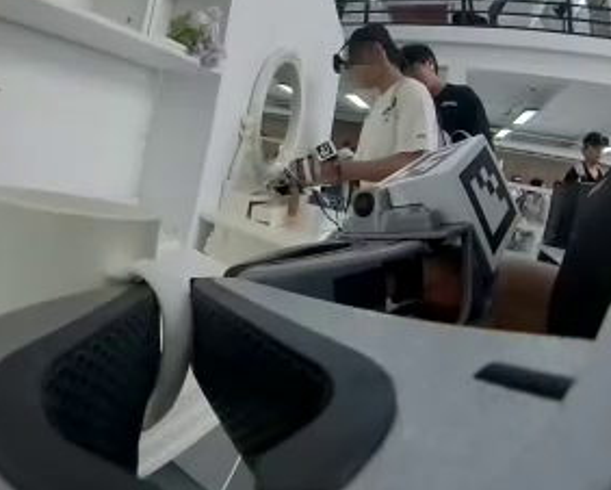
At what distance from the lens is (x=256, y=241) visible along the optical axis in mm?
1283

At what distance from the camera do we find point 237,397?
0.336 feet

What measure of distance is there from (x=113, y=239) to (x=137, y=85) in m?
0.920

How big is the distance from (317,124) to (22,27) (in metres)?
2.030

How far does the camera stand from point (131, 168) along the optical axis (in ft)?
2.909

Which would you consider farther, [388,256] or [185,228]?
[185,228]

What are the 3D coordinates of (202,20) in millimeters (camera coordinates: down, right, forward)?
(-501, -202, 597)

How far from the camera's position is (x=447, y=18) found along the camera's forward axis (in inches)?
159.59

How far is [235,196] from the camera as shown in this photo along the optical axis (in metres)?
1.431

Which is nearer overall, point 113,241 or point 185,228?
point 113,241

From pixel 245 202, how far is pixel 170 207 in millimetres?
534

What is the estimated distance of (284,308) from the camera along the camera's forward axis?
9.6 centimetres

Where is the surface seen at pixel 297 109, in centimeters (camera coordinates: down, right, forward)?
(-75.7, -0.9, 181.8)

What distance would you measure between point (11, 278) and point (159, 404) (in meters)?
0.068

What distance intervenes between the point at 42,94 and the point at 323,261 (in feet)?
2.560

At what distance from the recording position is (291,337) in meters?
0.085

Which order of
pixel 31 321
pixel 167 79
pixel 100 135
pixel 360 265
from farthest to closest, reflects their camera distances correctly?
pixel 167 79 → pixel 100 135 → pixel 360 265 → pixel 31 321

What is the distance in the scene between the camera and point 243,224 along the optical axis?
1.339 meters

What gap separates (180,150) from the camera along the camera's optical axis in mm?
865

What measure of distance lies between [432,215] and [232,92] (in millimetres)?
1277

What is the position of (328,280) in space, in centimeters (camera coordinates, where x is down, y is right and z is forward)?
(1.6, 1.0, 16.5)

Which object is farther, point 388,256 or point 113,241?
point 388,256

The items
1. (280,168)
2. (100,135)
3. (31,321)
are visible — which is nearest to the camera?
(31,321)
